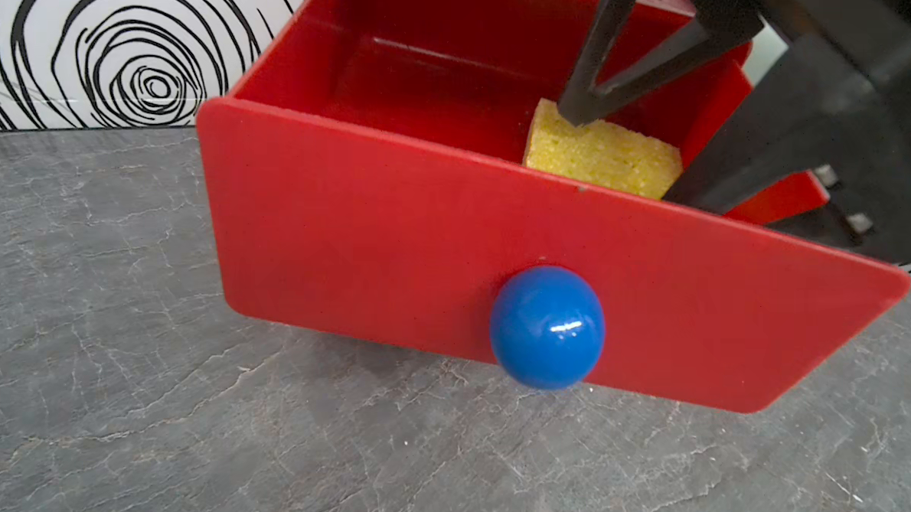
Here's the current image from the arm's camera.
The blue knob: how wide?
2.9 cm

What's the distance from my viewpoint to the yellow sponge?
22.8 cm

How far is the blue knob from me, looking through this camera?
12.7 cm

